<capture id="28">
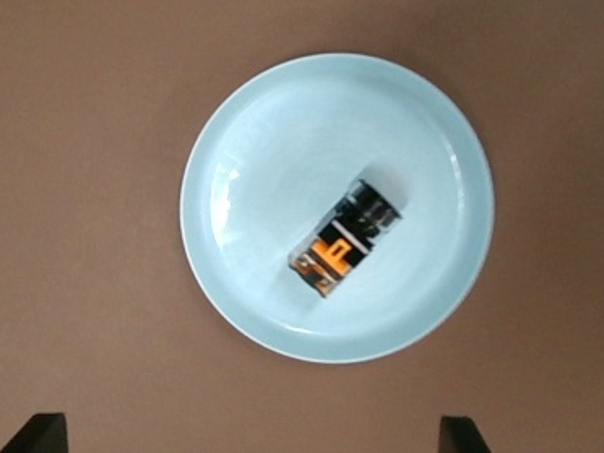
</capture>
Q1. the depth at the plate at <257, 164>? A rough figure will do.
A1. It's roughly 38 cm from the lens.

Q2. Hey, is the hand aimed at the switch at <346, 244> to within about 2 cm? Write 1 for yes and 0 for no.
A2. 0

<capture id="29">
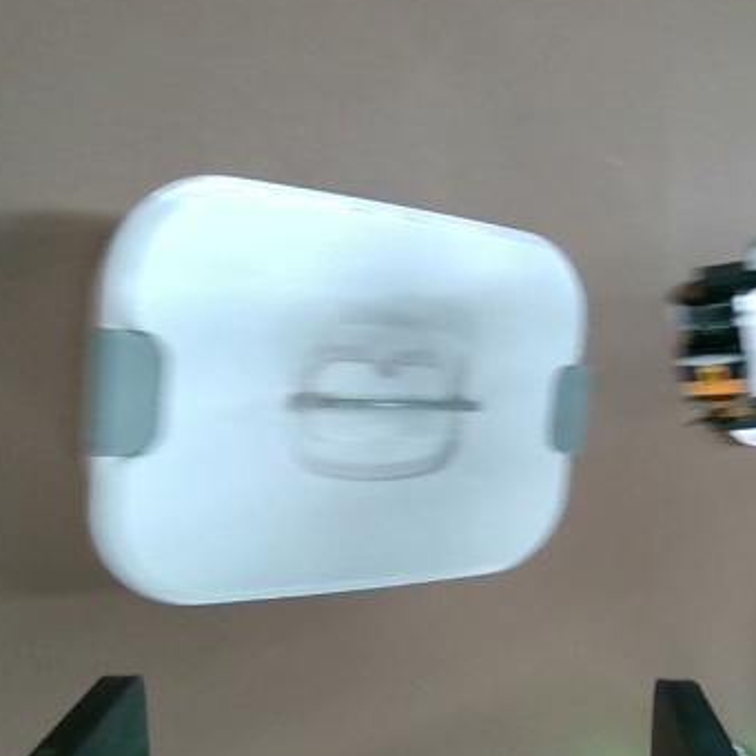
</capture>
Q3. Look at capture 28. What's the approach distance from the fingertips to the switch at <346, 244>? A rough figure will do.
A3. 20 cm ahead.

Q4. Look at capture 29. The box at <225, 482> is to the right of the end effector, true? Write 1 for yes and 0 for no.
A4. 0

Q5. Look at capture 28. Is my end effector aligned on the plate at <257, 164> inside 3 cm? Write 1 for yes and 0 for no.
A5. 0

